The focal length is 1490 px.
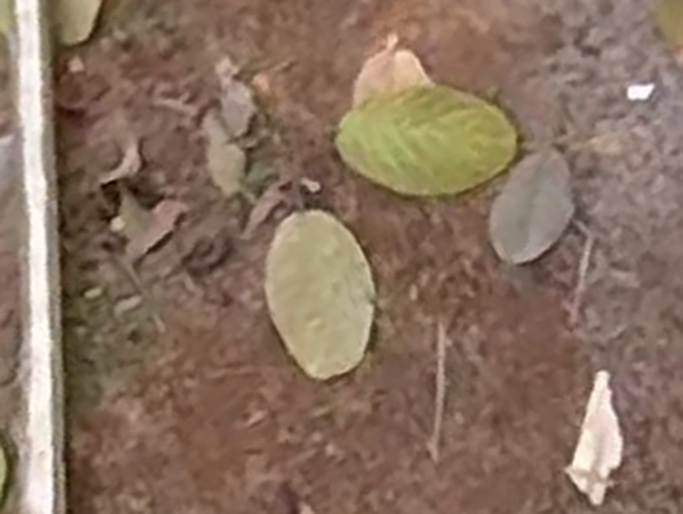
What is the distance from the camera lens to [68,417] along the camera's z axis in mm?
1518

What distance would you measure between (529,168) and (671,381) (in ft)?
0.892

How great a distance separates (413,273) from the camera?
1548mm

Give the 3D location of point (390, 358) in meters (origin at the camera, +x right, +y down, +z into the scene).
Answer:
(0.049, 0.103, 1.516)

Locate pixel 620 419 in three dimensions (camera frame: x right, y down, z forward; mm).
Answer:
(275, 160, 1467)

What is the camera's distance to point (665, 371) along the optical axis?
1480mm

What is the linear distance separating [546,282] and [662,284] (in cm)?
11.8

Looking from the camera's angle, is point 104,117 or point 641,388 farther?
point 104,117

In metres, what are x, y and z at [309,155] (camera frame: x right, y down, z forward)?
(-0.034, -0.110, 1.615)

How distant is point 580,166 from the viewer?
157.2 centimetres

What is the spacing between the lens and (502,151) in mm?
1584

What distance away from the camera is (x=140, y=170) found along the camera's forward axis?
5.358 ft

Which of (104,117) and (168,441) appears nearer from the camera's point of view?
(168,441)

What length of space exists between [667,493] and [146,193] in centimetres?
63.2

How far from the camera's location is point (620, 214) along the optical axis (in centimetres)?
155.1

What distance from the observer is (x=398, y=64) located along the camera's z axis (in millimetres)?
1645

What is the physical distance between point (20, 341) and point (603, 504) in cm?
60.8

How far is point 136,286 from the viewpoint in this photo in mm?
1580

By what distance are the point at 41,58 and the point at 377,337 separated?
0.480 metres

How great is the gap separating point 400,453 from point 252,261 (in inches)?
10.33

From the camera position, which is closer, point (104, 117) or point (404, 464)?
point (404, 464)
